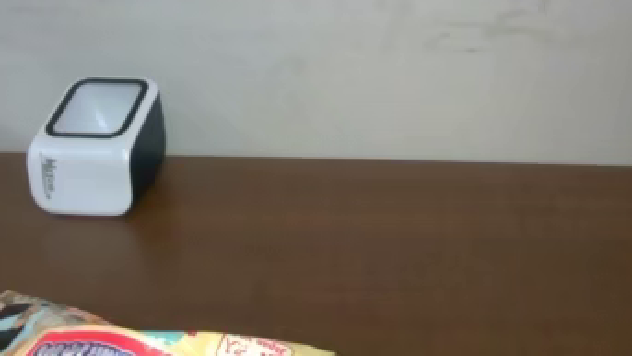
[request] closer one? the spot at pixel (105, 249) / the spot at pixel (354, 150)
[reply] the spot at pixel (105, 249)
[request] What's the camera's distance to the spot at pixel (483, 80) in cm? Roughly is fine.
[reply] 59 cm, roughly.
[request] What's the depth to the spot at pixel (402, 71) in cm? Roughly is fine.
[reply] About 59 cm.
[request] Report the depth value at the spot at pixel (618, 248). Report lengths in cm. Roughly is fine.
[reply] Roughly 46 cm.
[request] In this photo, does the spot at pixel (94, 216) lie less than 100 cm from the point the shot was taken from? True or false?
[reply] true
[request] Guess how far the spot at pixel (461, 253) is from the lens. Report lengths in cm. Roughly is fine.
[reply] 46 cm or so.
